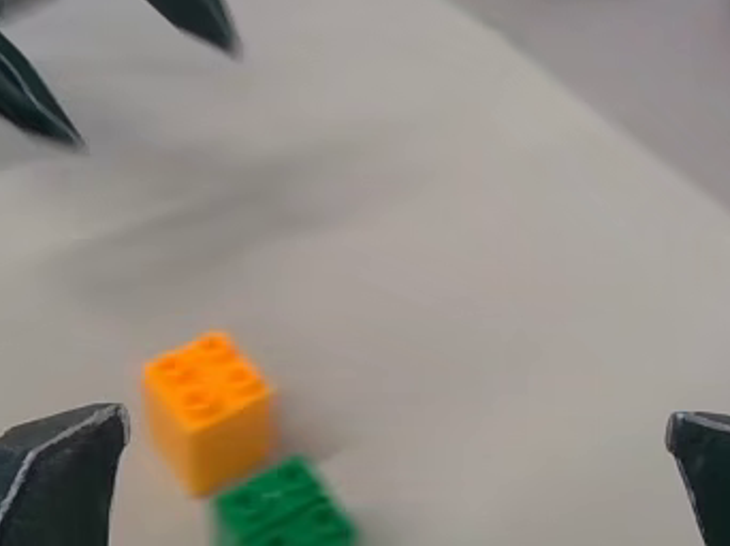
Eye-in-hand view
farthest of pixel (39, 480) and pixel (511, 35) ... pixel (511, 35)
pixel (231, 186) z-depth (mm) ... 386
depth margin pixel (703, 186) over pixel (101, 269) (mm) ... 103
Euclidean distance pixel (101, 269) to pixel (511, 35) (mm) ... 315
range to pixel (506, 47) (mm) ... 522
